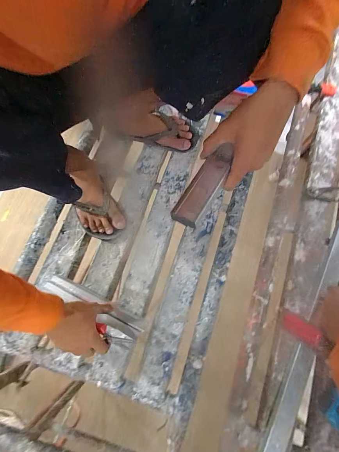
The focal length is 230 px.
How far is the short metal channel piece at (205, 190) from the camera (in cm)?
32.1
